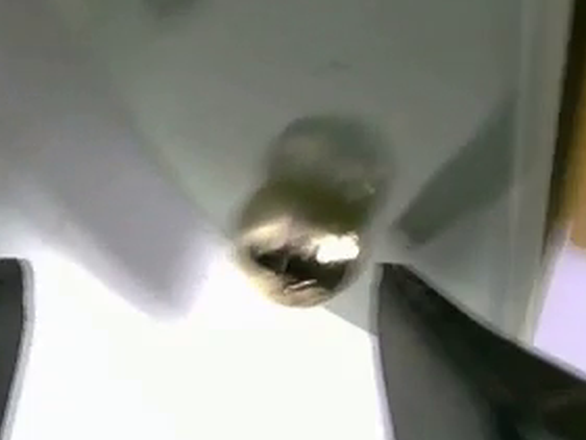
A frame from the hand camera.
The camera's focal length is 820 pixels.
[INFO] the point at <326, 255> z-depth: 137 mm
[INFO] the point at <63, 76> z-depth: 167 mm
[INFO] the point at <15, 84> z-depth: 154 mm
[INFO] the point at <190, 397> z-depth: 272 mm
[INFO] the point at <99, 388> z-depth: 215 mm
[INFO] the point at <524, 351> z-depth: 103 mm
